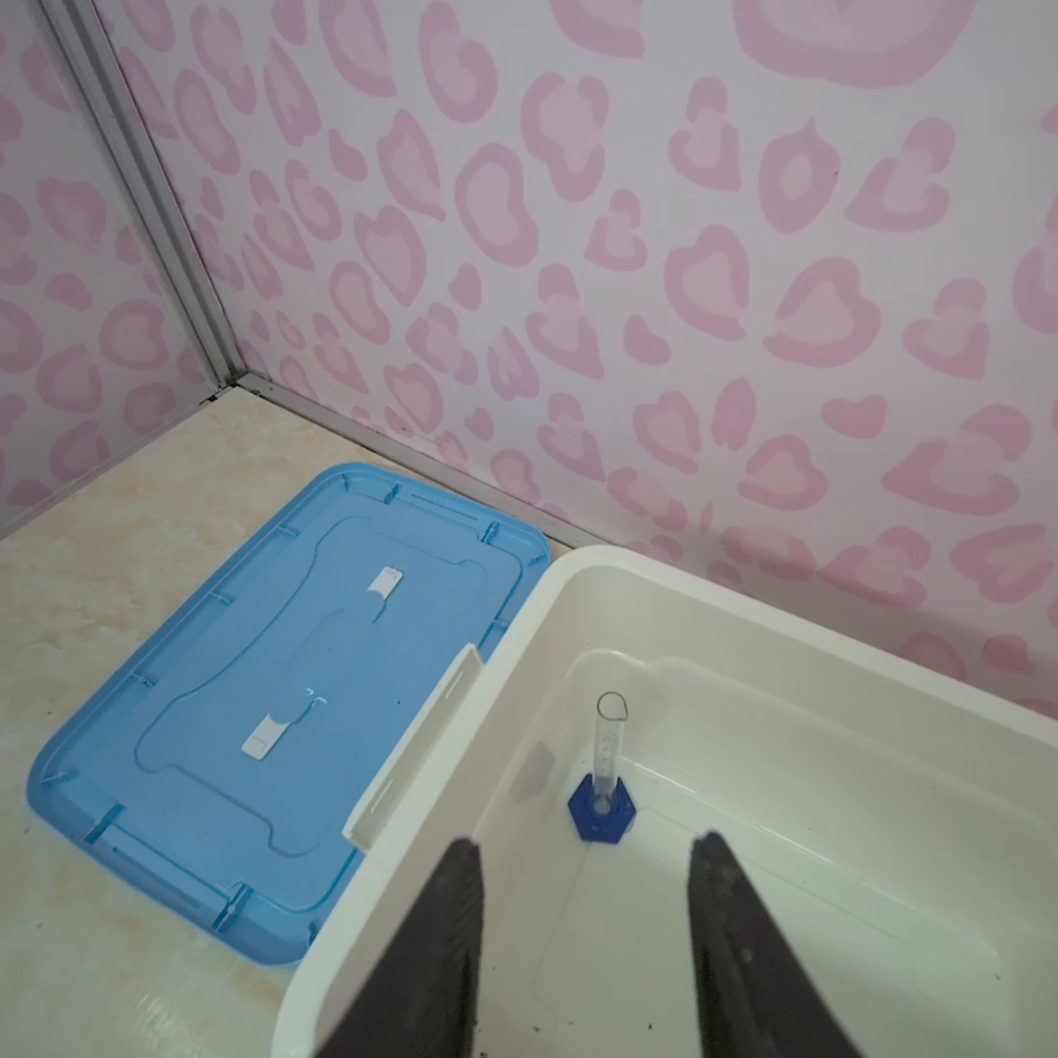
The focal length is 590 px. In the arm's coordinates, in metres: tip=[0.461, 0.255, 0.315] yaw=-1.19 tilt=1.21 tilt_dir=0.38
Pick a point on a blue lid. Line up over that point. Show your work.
Blue lid: pixel (287, 641)
Going straight down, the gripper lands at: (569, 1040)
Gap right in the image ≈ -0.219 m
Gap up in the image ≈ 0.228 m
Image right, in the arm's axes = (cos(yaw), sin(yaw)) = (cos(-1.19), sin(-1.19)) = (0.372, -0.928)
Image up, in the arm's axes = (-sin(yaw), cos(yaw)) = (0.928, 0.372)
Move = gap right × image right + gap up × image up = -0.219 × (0.372, -0.928) + 0.228 × (0.928, 0.372) = (0.130, 0.288) m
Target = tip + move = (0.461, 0.255) + (0.130, 0.288) = (0.591, 0.543) m
Distance to move = √(0.130² + 0.288²) = 0.316 m
Lined up already (within 0.02 m)? 0.316 ≥ 0.02, so no
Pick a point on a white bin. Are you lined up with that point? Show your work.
White bin: pixel (1017, 890)
Going straight down, the gripper lands at: (569, 1040)
Gap right in the image ≈ 0.234 m
Gap up in the image ≈ 0.052 m
Image right, in the arm's axes = (cos(yaw), sin(yaw)) = (cos(-1.19), sin(-1.19)) = (0.372, -0.928)
Image up, in the arm's axes = (-sin(yaw), cos(yaw)) = (0.928, 0.372)
Move = gap right × image right + gap up × image up = 0.234 × (0.372, -0.928) + 0.052 × (0.928, 0.372) = (0.135, -0.198) m
Target = tip + move = (0.461, 0.255) + (0.135, -0.198) = (0.596, 0.057) m
Distance to move = √(0.135² + (-0.198)²) = 0.240 m
Lined up (within 0.02 m)? 0.240 ≥ 0.02, so no
